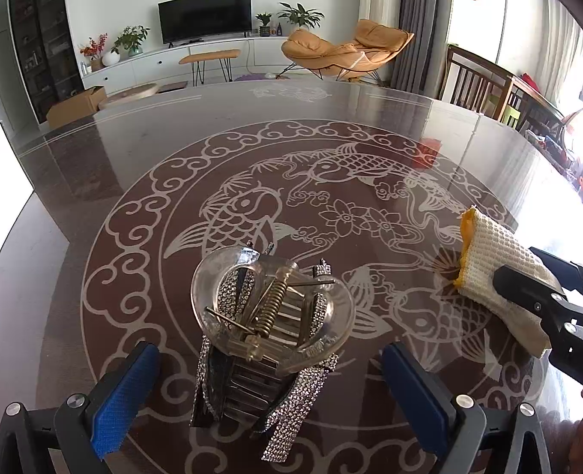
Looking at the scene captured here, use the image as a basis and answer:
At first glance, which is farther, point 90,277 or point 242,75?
point 242,75

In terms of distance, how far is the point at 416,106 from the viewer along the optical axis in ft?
1.075

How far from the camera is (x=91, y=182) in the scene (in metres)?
0.171

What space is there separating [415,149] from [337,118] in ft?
0.275

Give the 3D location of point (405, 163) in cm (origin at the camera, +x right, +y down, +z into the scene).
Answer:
(10.0, -6.6, 21.0)

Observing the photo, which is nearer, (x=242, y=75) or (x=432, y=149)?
(x=432, y=149)

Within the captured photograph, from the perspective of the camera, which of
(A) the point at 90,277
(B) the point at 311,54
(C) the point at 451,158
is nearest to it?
(A) the point at 90,277

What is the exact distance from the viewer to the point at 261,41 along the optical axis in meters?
2.023

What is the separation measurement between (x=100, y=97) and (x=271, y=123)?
277.9 cm

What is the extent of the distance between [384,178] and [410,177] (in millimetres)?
27

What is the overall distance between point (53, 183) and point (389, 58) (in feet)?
6.904

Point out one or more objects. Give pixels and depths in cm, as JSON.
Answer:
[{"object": "counter", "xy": [361, 113], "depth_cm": 26.8}]

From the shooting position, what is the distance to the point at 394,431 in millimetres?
81

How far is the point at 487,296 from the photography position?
11.3 centimetres

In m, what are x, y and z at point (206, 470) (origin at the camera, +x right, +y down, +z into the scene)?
(-0.031, 0.088, 0.067)

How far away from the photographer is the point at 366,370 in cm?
9.9

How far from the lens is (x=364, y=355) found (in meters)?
0.104

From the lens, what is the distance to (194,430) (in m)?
0.077
